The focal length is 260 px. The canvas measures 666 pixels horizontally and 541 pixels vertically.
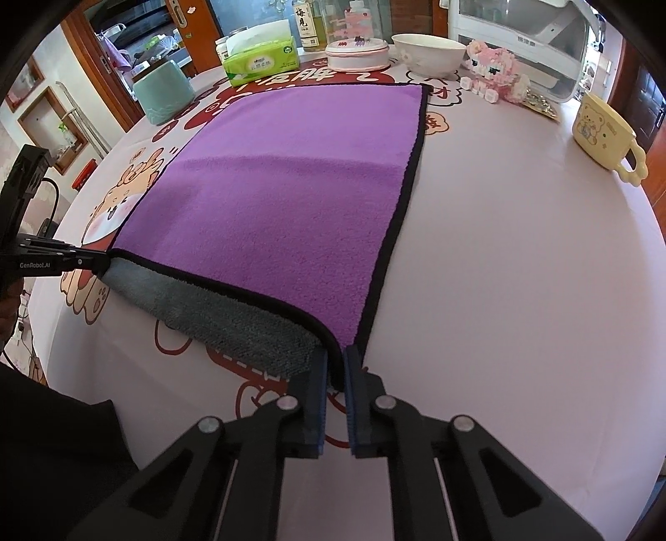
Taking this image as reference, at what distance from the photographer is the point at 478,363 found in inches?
4.81

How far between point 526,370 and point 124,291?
32.1 centimetres

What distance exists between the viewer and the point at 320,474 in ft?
0.365

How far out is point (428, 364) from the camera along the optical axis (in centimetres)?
12.8

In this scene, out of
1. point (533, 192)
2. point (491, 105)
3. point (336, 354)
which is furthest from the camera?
point (491, 105)

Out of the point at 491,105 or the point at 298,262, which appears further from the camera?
the point at 491,105

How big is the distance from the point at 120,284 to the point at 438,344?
27.3cm

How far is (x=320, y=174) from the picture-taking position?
0.628 ft

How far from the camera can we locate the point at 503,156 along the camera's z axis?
0.597 ft

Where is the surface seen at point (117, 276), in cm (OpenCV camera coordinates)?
(-21.5, -0.9, 18.4)

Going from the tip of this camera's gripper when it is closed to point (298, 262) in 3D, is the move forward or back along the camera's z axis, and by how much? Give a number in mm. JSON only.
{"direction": "forward", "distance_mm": 32}

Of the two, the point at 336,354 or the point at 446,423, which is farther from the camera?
the point at 336,354

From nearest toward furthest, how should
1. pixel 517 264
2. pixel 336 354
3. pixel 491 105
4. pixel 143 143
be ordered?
pixel 336 354 → pixel 517 264 → pixel 491 105 → pixel 143 143

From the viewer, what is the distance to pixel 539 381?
0.357 feet

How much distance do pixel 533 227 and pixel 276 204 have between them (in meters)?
0.203

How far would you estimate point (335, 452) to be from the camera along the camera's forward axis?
11.6 centimetres

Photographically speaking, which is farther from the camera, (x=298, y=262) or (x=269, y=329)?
(x=298, y=262)

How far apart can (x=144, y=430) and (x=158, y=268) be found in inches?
5.13

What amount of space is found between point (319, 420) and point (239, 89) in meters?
0.510

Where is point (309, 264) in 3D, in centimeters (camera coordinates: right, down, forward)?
(-1.6, -1.3, 16.0)

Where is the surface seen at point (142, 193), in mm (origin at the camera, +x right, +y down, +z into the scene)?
(-253, -121, 248)

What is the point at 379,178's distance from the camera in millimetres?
181

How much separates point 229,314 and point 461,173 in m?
0.204

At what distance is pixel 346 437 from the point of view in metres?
0.118

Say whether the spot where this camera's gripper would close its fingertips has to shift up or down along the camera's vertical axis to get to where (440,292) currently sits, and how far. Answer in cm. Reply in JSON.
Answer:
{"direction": "up", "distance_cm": 3.2}

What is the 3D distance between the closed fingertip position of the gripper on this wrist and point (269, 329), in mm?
38

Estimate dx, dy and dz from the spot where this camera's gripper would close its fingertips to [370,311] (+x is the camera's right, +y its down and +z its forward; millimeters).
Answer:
(19, -22, 13)
